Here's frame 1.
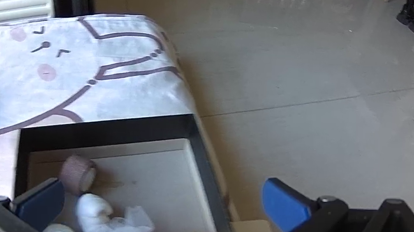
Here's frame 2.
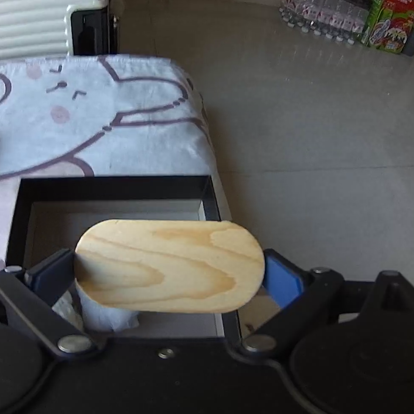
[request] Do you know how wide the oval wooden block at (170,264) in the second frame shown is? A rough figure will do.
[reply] About 40 mm
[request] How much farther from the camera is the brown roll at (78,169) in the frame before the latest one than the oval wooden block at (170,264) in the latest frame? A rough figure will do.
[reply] 186 mm
